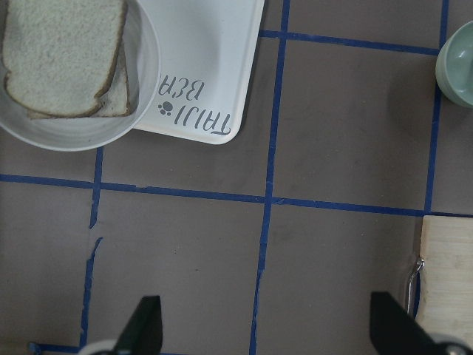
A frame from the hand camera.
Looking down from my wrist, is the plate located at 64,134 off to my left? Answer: Yes.
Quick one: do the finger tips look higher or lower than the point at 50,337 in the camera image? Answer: Higher.
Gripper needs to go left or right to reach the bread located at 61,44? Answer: Left.
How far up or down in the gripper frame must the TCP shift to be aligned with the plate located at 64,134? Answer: Up 8.0 cm.
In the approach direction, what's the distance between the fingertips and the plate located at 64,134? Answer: ~24.7 cm.
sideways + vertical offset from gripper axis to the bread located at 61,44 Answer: Left 20.0 cm, up 17.5 cm.
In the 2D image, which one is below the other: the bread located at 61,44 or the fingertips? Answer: The fingertips.
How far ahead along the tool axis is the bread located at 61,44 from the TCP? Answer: ~22.3 cm.
